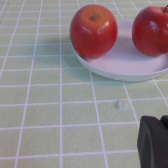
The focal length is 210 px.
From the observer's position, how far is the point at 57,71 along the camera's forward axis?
345 mm

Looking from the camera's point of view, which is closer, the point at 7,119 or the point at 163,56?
the point at 7,119

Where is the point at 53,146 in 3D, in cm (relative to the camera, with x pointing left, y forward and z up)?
(3.5, 24.1, -7.1)

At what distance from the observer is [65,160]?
0.228m

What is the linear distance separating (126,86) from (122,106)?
42mm

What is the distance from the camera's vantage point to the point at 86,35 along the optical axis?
32.4 cm

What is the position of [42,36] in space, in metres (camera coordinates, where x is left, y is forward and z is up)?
(0.086, 0.433, 0.098)

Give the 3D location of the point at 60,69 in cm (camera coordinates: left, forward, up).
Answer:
(4.0, 35.0, 2.5)

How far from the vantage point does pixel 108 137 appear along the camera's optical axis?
0.251 metres

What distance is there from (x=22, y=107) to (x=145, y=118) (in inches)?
8.31

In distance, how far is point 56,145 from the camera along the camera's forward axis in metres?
0.242

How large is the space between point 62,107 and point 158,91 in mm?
141

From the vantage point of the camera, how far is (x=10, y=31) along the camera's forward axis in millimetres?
446

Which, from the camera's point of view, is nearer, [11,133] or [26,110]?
[11,133]

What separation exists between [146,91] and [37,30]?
0.269 metres

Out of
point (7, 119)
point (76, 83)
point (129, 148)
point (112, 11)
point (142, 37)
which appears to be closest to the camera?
point (129, 148)

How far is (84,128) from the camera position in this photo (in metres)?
0.260

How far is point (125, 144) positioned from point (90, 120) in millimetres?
52

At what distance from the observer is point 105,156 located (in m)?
0.233

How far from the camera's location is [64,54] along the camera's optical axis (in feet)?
1.255

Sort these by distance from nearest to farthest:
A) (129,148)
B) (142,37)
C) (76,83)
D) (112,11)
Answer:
1. (129,148)
2. (76,83)
3. (142,37)
4. (112,11)

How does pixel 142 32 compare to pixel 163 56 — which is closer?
pixel 142 32

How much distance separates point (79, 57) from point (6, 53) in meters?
0.142
